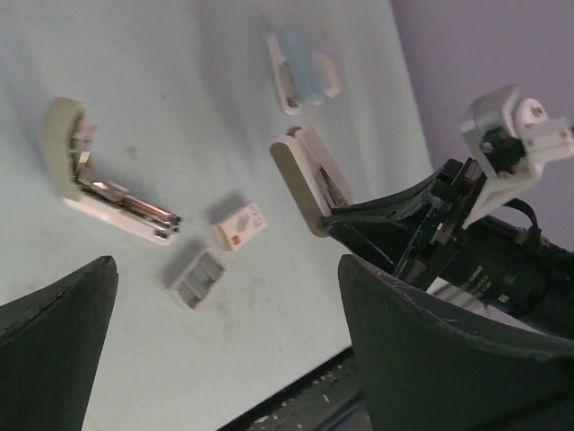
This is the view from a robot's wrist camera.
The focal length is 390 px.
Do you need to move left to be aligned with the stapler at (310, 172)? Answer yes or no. no
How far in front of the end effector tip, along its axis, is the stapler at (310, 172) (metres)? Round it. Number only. 0.16
